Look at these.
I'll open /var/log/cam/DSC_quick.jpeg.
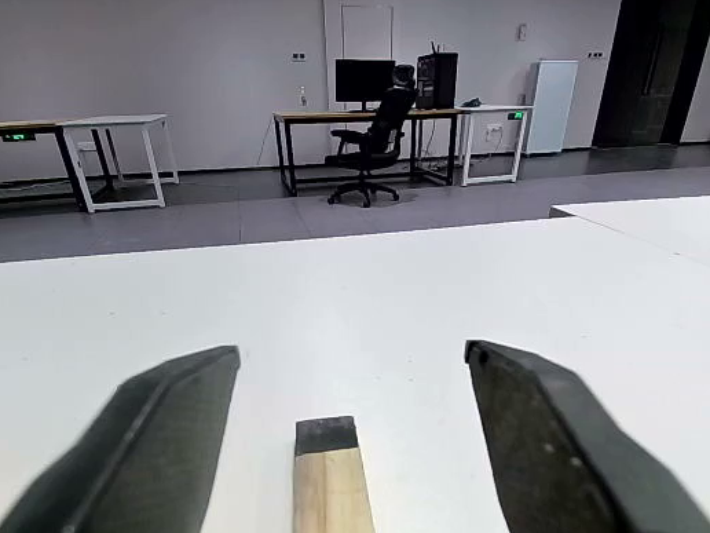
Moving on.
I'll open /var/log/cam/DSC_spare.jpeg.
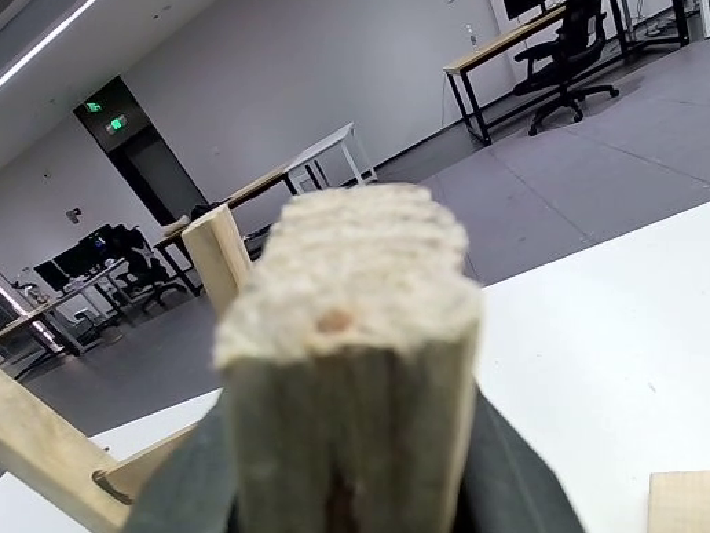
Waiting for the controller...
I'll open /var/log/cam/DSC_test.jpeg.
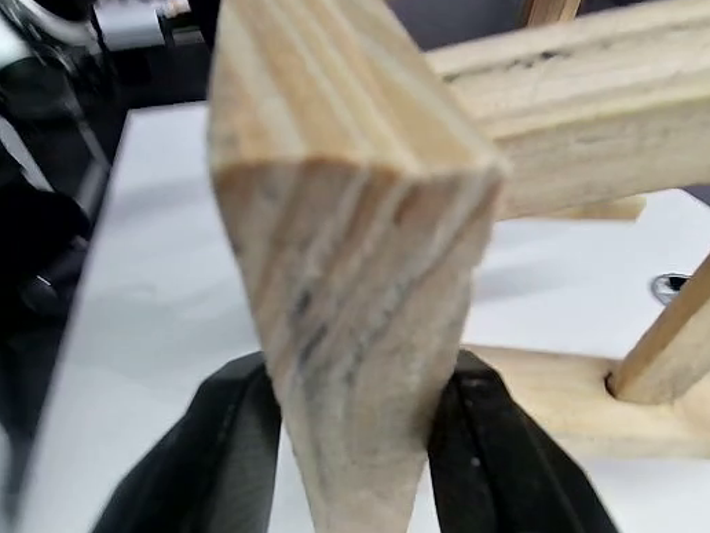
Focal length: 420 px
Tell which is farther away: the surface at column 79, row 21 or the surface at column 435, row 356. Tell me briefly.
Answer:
The more distant is the surface at column 79, row 21.
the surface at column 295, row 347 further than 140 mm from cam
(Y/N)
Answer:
N
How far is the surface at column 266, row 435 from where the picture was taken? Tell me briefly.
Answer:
I'd estimate 76 mm.
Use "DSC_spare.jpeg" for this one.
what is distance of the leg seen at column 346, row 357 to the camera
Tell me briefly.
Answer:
50 mm or so.
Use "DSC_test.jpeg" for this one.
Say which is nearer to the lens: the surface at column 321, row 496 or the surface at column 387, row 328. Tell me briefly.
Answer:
The surface at column 387, row 328 is in front.
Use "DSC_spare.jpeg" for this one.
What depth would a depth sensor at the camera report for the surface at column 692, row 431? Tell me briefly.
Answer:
Somewhere near 224 mm.
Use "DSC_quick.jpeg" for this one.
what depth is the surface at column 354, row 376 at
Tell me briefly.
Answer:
Estimated at 216 mm.
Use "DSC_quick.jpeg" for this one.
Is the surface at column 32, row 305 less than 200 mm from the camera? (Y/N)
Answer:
N
